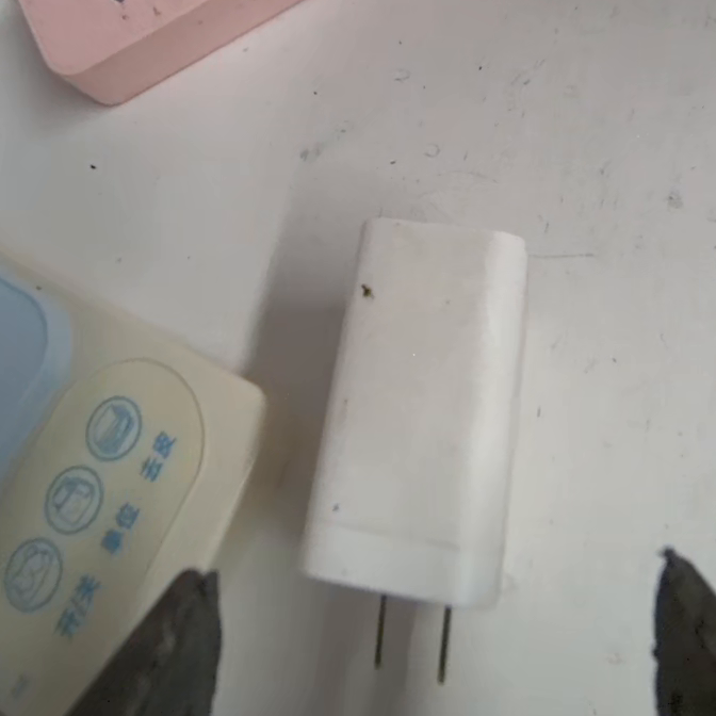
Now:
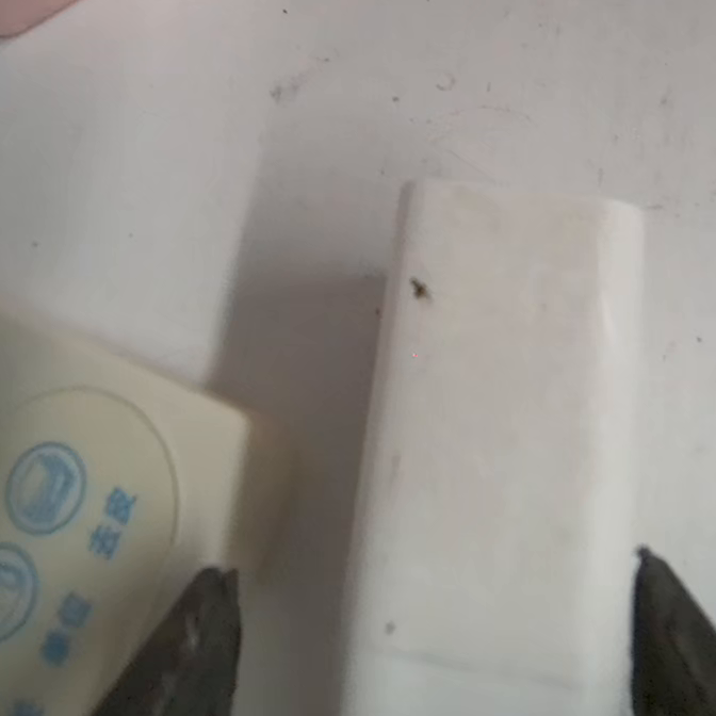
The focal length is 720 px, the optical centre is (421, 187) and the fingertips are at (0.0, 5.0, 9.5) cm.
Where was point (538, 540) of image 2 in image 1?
[435, 452]
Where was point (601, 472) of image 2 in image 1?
[480, 411]
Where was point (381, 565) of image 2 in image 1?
[332, 468]
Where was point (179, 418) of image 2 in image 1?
[211, 387]
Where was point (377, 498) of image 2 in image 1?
[333, 427]
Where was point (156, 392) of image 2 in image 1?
[196, 368]
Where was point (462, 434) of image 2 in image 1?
[387, 384]
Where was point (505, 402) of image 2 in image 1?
[416, 365]
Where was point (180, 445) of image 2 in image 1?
[209, 406]
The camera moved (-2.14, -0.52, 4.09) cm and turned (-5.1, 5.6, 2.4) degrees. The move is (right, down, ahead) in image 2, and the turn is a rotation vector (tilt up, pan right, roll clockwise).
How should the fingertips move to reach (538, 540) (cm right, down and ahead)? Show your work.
Match in image 1: (435, 452)
Lens distortion: small
Corrected for the turn = (435, 452) rotated by (5.1, -5.6, -2.4) degrees = (375, 382)
Shift in x = 375 − 538 = -163 px
Pixels from centre = 375 − 421 = -46 px
Depth = (focal length × move right − pixels from centre × move ahead) ÷ shift = (720 × (-2.14) − (-46) × 4.09) ÷ (-163) = (-1540.8 − (-188.14)) ÷ (-163) = -1352.66 ÷ (-163) = 8.3 cm
Right of the camera ≈ 1.3 cm
Down from the camera ≈ 3.8 cm
Offset = (right, down, depth) − fingertips = (1.3, 3.8, 8.3) − (0.0, 5.0, 9.5) = (1.3, -1.2, -1.2) cm
Is that point where the fingertips would close? maybe
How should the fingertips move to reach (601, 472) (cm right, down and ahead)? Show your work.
Match in image 1: (480, 411)
Lens distortion: small
Corrected for the turn = (480, 411) rotated by (5.1, -5.6, -2.4) degrees = (417, 341)
Shift in x = 417 − 601 = -184 px
Pixels from centre = 417 − 421 = -4 px
Depth = (focal length × move right − pixels from centre × move ahead) ÷ shift = (720 × (-2.14) − (-4) × 4.09) ÷ (-184) = (-1540.8 − (-16.36)) ÷ (-184) = -1524.44 ÷ (-184) = 8.3 cm
Right of the camera ≈ 2.1 cm
Down from the camera ≈ 3.1 cm
Offset = (right, down, depth) − fingertips = (2.1, 3.1, 8.3) − (0.0, 5.0, 9.5) = (2.1, -1.9, -1.2) cm
Is that point where the fingertips would close? no
